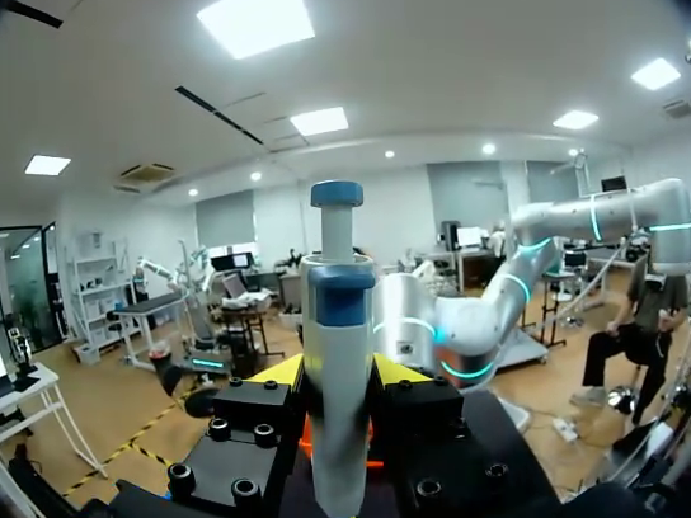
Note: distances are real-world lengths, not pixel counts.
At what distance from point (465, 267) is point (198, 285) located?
466.7 cm

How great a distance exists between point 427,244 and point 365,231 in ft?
4.236

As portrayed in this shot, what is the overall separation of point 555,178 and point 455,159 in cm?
275.2

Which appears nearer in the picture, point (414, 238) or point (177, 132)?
point (177, 132)

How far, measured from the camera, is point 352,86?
2169mm

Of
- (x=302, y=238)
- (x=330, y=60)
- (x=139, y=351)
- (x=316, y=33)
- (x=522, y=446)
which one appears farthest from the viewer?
(x=302, y=238)

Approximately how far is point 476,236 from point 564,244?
194.0 cm

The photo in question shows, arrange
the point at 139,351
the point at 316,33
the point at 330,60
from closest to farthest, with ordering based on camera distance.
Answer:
the point at 316,33 → the point at 330,60 → the point at 139,351

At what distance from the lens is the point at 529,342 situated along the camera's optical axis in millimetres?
2024

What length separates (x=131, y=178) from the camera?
2994 millimetres

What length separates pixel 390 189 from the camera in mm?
5233

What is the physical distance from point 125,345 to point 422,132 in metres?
5.545

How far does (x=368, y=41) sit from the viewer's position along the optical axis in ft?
4.863

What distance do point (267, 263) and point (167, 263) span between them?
2211mm

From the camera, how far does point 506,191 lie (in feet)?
6.800

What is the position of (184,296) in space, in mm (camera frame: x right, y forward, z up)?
(-1693, 2475, -403)

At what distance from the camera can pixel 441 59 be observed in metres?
1.705

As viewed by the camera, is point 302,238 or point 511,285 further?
point 302,238

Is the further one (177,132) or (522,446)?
(177,132)

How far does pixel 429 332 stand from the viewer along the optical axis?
35.8 cm

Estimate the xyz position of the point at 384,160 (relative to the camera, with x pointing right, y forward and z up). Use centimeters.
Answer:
(72.3, 470.7, 180.7)

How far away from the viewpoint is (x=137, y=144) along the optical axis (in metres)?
2.130

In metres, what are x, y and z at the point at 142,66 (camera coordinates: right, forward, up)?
(-1.384, 1.089, 1.333)
